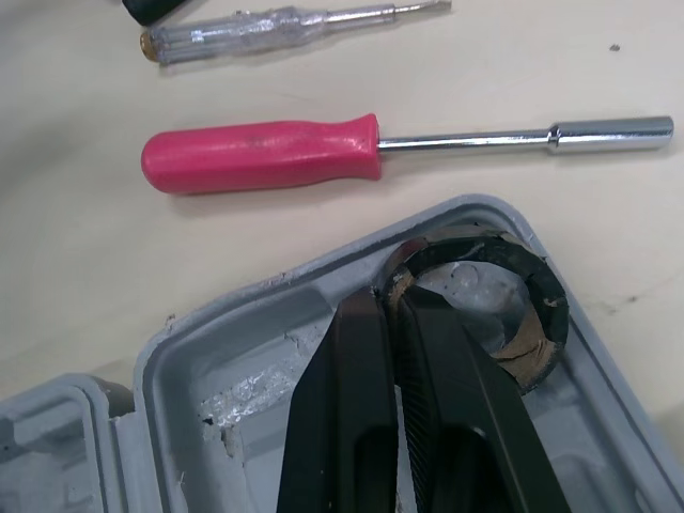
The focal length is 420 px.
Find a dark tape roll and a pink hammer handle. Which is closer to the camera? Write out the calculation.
Dark tape roll: pixel (530, 355), depth ≈ 9.9 cm
Pink hammer handle: pixel (281, 154), depth ≈ 14.7 cm
Depths: 9.9 < 14.7
Closer to the camera: dark tape roll
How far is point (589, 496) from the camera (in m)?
0.102
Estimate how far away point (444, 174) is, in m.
0.150
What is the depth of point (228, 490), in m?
0.124
